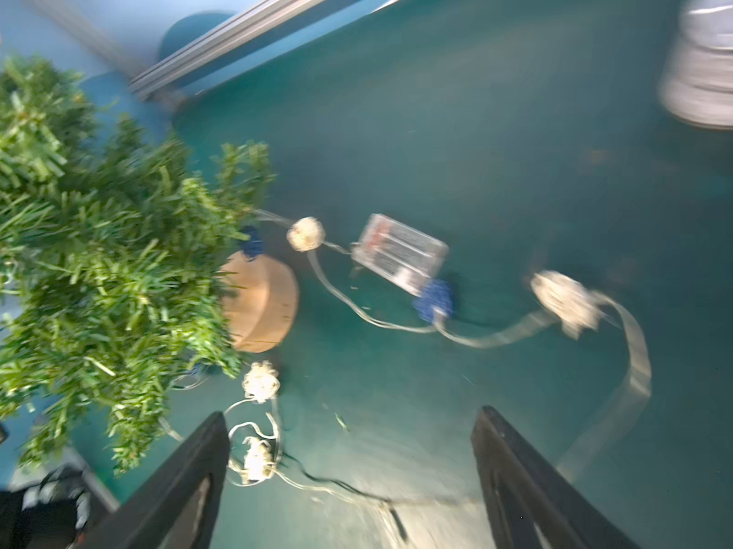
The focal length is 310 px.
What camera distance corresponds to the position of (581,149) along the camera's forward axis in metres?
0.27

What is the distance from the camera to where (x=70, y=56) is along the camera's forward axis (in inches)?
22.53

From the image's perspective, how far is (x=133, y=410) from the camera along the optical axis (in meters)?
0.20

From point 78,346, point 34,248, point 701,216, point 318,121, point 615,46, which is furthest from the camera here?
point 318,121

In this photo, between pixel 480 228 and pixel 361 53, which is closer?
pixel 480 228

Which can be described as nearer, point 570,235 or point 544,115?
point 570,235

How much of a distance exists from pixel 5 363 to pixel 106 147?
0.14 metres

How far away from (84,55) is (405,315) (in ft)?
2.79

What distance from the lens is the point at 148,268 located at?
0.18m

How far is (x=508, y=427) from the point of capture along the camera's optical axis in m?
0.09

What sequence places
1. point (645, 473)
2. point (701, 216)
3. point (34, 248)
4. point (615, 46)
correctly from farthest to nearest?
point (615, 46)
point (701, 216)
point (645, 473)
point (34, 248)

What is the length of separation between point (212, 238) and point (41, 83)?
0.12 metres

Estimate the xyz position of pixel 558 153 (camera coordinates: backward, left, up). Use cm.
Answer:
(-27.3, -16.3, 9.8)

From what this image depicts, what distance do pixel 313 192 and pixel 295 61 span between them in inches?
11.07

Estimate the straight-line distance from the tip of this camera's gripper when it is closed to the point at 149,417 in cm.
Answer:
17.4

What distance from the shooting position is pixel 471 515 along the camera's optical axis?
23.1 cm

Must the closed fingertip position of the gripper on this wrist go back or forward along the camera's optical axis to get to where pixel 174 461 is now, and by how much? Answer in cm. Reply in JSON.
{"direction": "back", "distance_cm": 2.6}

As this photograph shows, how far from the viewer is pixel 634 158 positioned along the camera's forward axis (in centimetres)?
24.7

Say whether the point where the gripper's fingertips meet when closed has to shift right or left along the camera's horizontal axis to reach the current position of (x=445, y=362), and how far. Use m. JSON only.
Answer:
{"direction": "right", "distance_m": 0.072}

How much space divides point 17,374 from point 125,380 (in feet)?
0.18

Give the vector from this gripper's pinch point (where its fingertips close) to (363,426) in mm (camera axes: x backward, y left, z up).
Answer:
(-186, -3, -80)

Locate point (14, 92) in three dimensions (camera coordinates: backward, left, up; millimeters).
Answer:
(-147, 190, 91)

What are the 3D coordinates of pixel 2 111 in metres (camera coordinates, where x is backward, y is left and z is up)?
(-0.140, 0.188, 0.078)

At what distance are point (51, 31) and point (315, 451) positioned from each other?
877 millimetres

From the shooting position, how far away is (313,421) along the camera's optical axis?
0.31 m

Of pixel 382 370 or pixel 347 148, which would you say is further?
pixel 347 148

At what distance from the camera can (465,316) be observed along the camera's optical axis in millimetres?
270
